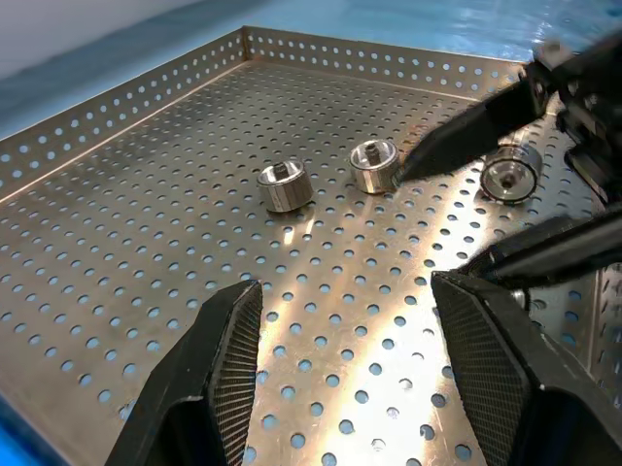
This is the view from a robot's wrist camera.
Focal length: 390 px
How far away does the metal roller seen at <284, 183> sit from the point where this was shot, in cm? 27.0 cm
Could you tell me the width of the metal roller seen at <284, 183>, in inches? 1.4 in
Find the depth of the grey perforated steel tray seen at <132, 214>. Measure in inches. 11.7 in
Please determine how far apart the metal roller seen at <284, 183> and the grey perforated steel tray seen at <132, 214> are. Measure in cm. 12.4 cm
